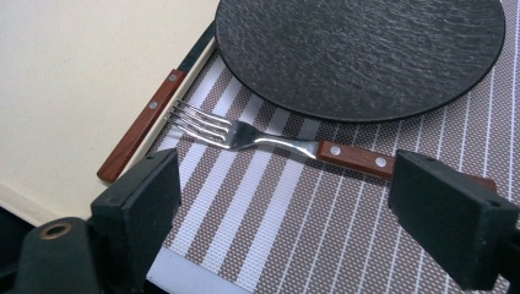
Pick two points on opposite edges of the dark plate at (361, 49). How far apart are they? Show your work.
True span ≈ 17.7 cm
Opposite edges: (225, 61), (494, 61)
Span in pixels = 494 − 225 = 269 px
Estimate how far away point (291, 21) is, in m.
0.220
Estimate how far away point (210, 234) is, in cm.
16.2
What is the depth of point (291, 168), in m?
0.176
